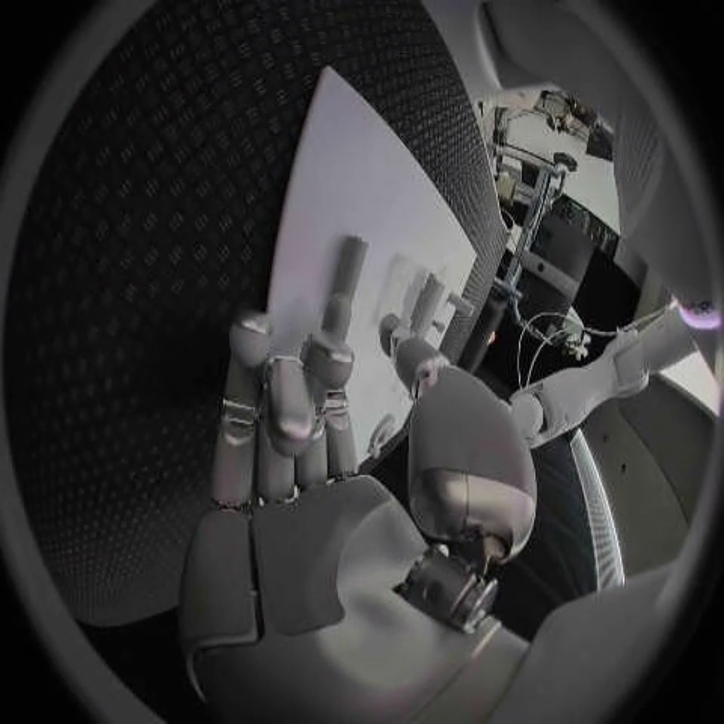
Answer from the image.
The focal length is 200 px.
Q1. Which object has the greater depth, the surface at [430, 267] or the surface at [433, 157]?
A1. The surface at [430, 267].

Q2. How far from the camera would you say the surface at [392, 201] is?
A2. 13.9cm.

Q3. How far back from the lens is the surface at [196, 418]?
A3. 11.0cm.

